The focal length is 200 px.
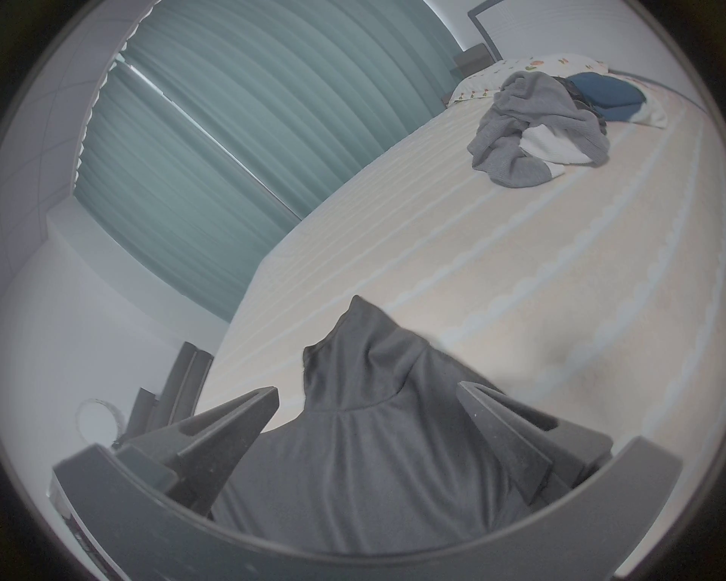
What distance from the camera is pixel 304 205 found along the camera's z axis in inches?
52.10

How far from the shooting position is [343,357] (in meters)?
0.230

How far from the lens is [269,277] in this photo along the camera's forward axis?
0.837m

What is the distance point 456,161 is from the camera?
358mm

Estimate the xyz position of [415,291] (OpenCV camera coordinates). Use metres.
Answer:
(0.064, 0.001, 0.234)

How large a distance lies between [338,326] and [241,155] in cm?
147.0

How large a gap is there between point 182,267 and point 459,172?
7.912ft

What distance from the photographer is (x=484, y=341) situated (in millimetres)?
150

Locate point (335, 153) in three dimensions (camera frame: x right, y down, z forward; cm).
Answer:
(-18.0, -89.9, 111.3)

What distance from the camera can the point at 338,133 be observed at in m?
1.035

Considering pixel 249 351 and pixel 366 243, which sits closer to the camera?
pixel 366 243

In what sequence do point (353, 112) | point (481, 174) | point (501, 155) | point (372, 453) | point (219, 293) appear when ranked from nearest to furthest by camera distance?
point (372, 453) < point (501, 155) < point (481, 174) < point (353, 112) < point (219, 293)

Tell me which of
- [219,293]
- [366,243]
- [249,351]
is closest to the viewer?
[366,243]

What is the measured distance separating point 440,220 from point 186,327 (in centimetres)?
257.0

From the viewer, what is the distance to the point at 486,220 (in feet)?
0.720

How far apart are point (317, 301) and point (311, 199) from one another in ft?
3.840

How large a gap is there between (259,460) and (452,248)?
40.2cm

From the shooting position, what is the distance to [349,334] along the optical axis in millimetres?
246

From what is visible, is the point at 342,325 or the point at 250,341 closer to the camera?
the point at 342,325

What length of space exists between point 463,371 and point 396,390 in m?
0.064

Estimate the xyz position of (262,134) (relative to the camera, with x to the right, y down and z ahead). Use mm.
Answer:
(-654, -1018, 973)

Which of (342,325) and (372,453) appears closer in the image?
(372,453)

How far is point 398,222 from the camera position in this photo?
35.9 cm
